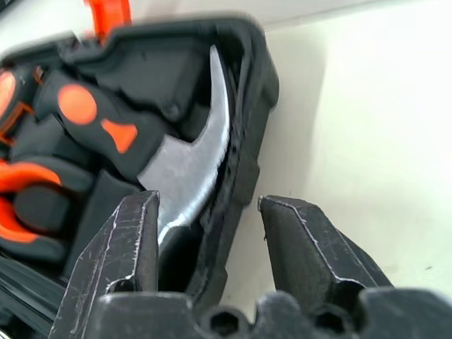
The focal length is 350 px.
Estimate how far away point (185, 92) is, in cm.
15.9
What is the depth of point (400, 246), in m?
0.117
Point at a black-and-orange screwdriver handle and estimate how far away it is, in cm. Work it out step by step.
Position in the image: (96, 118)
Edges: (80, 144), (113, 95)
Span in the image = sqrt((113 - 80)^2 + (144 - 95)^2) = 59 px
True span: about 3.1 cm
Depth = focal length * true span / span in the image = 350 * 3.1 / 59 = 18.4 cm
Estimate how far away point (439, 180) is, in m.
0.119
